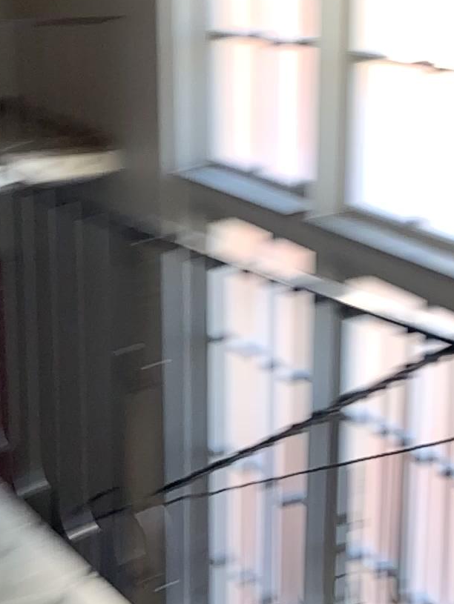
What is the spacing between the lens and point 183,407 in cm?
239

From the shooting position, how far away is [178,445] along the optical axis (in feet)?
7.90

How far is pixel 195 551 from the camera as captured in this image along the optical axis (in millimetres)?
2473

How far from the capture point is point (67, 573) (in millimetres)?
2898
